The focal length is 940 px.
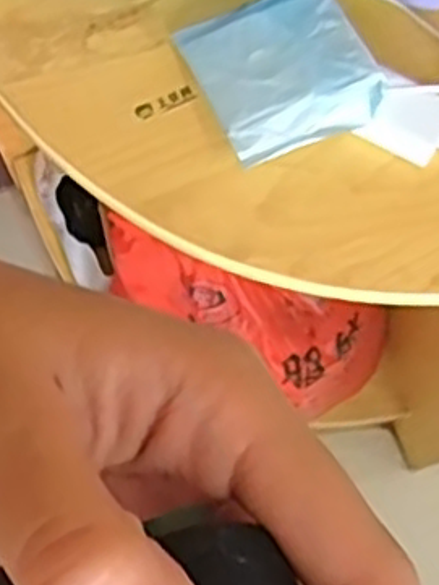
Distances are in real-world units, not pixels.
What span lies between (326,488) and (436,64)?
0.539 meters

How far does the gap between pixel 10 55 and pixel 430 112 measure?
28.3 centimetres

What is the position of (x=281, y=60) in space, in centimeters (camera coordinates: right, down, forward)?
(3.9, -15.0, 60.8)

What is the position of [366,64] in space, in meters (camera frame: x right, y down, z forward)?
(0.094, -0.146, 0.602)

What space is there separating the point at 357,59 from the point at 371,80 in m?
0.018

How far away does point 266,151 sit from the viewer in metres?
0.587

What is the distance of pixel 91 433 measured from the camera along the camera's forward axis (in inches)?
6.03

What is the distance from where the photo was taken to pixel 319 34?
614 mm

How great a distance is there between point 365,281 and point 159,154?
15.9 centimetres

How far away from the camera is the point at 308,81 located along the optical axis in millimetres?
599

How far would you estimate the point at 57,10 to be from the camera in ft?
2.107

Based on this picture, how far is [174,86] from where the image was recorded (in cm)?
63.3

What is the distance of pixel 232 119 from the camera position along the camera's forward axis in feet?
1.953

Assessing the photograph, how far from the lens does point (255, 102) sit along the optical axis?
59.7cm

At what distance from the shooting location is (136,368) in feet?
0.502

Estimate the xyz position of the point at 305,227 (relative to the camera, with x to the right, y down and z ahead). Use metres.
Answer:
(0.055, -0.042, 0.611)
